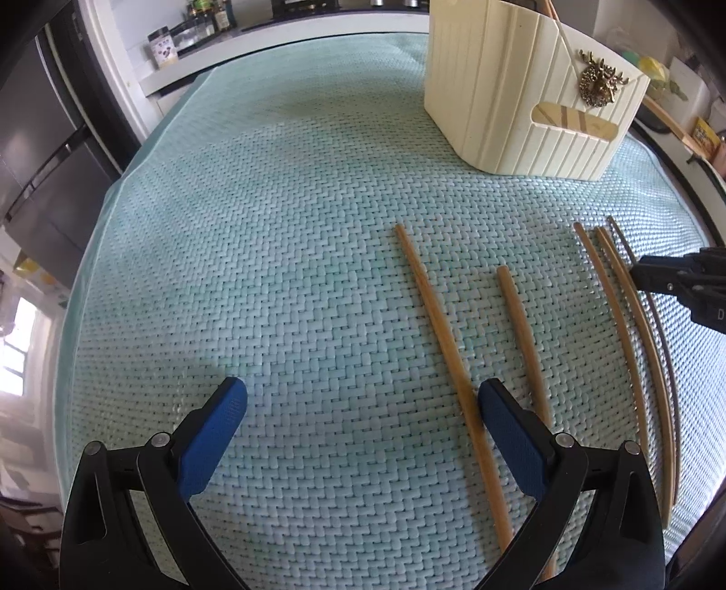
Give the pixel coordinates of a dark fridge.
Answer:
[41,150]

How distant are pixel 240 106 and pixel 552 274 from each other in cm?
34.8

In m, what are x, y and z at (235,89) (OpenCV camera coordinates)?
(-0.179, -0.303, 0.287)

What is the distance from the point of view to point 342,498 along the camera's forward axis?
0.095m

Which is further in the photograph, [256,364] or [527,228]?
[527,228]

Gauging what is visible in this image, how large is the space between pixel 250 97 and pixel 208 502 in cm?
39.2

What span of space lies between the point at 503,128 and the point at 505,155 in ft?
0.072

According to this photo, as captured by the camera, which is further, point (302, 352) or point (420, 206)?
point (420, 206)

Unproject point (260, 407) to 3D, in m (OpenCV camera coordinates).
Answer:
(-0.045, 0.048, 0.114)

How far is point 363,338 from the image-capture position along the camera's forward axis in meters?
0.125

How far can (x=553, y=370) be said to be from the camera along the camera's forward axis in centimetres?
11.1

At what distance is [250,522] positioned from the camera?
8.9cm

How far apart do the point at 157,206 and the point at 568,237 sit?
31.2cm

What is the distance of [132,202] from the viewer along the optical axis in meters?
0.185

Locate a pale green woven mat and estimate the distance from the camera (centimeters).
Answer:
(272, 272), 14.4 centimeters

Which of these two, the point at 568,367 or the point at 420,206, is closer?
the point at 568,367

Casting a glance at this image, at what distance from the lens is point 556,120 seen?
0.122 meters

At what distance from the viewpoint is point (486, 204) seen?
6.21 inches

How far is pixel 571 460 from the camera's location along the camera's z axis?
5.2 centimetres
